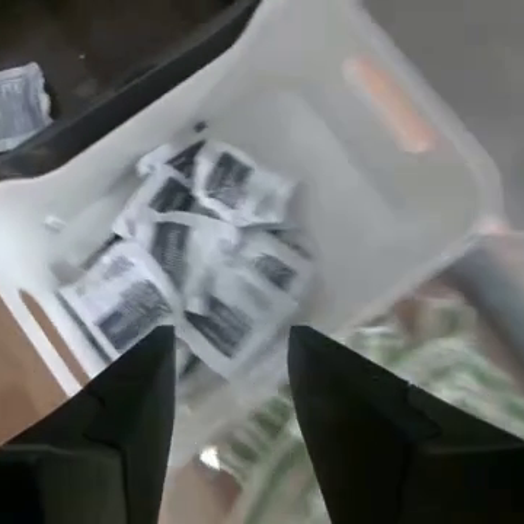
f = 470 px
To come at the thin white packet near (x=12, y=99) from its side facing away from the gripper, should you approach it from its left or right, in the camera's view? left
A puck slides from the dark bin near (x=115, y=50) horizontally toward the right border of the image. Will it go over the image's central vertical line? yes
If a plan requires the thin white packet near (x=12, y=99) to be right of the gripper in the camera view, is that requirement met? no
